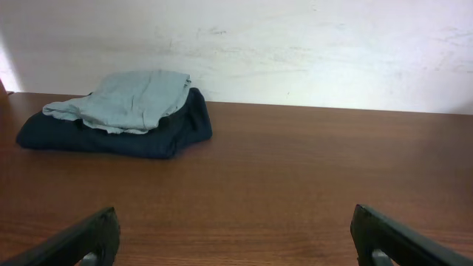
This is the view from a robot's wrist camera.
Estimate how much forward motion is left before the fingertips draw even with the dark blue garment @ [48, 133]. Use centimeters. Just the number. 28.3
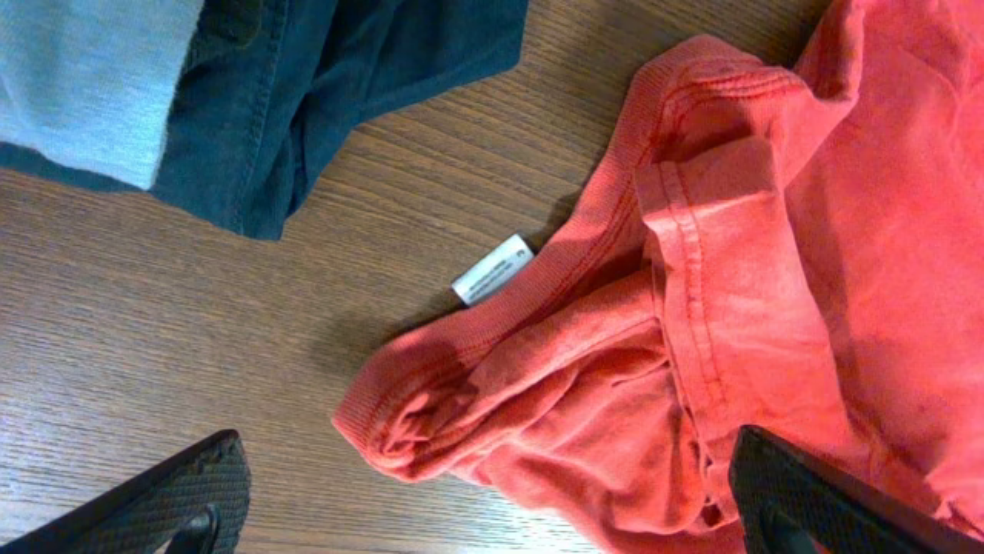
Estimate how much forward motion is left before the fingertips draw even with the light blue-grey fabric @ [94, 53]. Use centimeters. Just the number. 3.7
